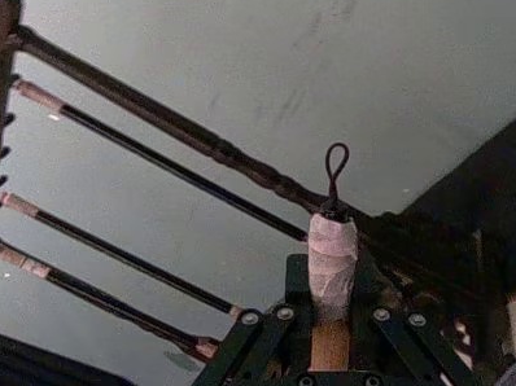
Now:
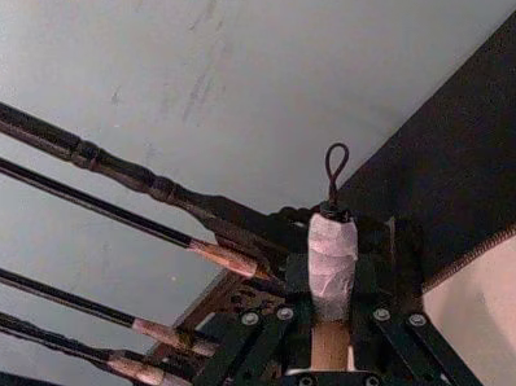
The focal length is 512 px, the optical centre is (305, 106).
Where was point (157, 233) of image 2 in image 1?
[277, 226]
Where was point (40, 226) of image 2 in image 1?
[123, 218]
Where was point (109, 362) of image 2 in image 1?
[198, 346]
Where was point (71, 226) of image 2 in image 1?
[152, 220]
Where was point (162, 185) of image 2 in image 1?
[287, 184]
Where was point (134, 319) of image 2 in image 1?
[231, 306]
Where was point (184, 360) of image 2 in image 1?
hidden
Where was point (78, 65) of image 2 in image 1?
[184, 72]
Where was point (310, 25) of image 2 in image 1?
[405, 47]
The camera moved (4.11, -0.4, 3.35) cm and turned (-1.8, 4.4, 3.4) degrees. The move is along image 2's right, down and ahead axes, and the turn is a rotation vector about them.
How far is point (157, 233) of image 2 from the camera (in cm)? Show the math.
In image 1: (277, 226)
Lens distortion: small
Corrected for the turn = (277, 226) rotated by (1.8, -4.4, -3.4) degrees = (244, 212)
Disparity in x = 244 - 157 = 87 px
Pixels from centre = 244 - 305 = -61 px
Depth = (focal length × move right - pixels from centre × move ahead) / disparity = (512 × 4.11 - (-61) × 3.35) / 87 = (2104.32 - (-204.35)) / 87 = 2308.67 / 87 = 26.5 cm
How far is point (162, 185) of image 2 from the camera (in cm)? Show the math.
In image 1: (287, 184)
Lens distortion: small
Corrected for the turn = (287, 184) rotated by (1.8, -4.4, -3.4) degrees = (252, 170)
Disparity in x = 252 - 162 = 90 px
Pixels from centre = 252 - 305 = -53 px
Depth = (focal length × move right - pixels from centre × move ahead) / disparity = (512 × 4.11 - (-53) × 3.35) / 90 = (2104.32 - (-177.55)) / 90 = 2281.87 / 90 = 25.4 cm
